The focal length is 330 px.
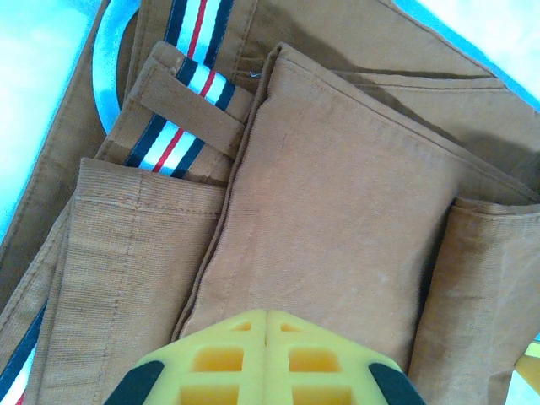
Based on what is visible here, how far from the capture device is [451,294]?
203mm

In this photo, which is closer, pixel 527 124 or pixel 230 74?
pixel 230 74

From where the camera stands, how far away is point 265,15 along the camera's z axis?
0.13 m

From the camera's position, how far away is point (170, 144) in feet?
0.41

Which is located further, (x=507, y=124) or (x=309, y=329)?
(x=507, y=124)

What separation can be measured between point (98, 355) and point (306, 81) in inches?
5.42

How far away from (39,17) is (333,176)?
13.1 cm

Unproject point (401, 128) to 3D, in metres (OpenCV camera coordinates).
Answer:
(0.068, -0.038, 0.165)

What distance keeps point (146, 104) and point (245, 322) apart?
8.1 cm

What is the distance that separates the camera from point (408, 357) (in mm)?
230

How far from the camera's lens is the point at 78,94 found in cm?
12.0

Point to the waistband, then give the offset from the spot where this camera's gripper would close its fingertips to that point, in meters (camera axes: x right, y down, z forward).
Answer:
[181, 126], offset (-0.031, -0.063, 0.029)

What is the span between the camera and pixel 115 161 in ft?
0.39

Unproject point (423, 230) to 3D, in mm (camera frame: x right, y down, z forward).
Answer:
(96, 15, 199)

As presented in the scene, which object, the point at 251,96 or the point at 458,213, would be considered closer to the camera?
the point at 251,96

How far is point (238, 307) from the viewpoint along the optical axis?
0.16 metres

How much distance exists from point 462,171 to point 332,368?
0.564 feet

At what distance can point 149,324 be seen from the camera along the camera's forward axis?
14.0cm
